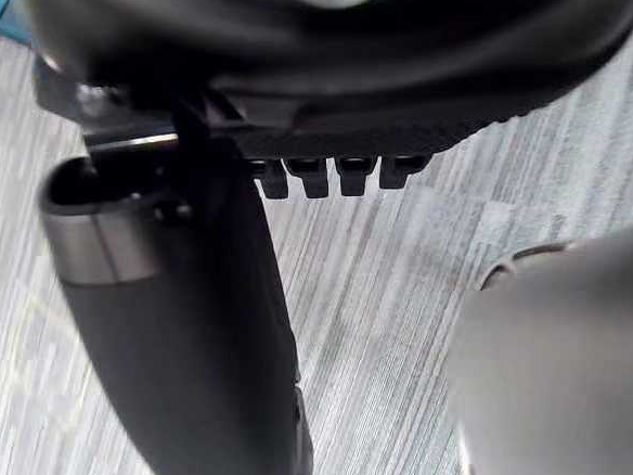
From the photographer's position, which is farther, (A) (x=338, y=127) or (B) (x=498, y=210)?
(B) (x=498, y=210)

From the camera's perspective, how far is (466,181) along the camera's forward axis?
54.5 centimetres

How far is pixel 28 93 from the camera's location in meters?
1.30

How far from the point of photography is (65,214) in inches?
1.58

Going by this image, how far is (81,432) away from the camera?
35.67 inches

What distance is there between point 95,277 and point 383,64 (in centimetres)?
4.5

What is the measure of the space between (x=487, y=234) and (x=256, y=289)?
54.7 centimetres

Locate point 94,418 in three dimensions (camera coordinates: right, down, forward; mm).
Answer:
(-612, 499, 887)

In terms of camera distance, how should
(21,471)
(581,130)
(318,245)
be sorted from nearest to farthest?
(581,130)
(318,245)
(21,471)

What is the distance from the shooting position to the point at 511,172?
1.699 feet

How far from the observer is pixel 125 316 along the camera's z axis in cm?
4.3

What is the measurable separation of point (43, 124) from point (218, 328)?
5.213 feet

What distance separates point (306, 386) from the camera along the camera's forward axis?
631mm

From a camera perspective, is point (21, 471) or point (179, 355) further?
point (21, 471)

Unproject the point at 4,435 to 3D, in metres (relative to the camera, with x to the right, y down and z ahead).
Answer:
(-1.100, 0.698, 1.106)

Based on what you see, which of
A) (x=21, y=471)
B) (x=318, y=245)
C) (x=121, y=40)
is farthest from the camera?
(x=21, y=471)

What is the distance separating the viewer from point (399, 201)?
590 mm

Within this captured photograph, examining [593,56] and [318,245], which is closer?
[593,56]

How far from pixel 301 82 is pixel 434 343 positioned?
56.8 cm

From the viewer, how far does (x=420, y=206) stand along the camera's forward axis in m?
0.57

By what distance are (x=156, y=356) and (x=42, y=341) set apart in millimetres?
1368

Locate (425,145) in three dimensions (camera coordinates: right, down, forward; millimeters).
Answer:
(22, -19, 67)
